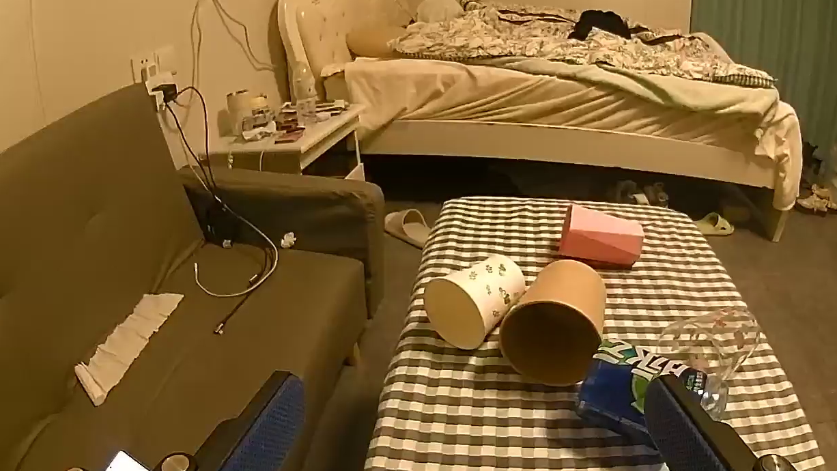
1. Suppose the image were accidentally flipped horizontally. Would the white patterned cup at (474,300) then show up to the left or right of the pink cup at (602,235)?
right
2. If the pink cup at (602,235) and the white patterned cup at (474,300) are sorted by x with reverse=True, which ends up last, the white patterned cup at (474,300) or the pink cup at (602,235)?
the white patterned cup
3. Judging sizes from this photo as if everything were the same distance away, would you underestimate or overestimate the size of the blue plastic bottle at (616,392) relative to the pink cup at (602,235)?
overestimate
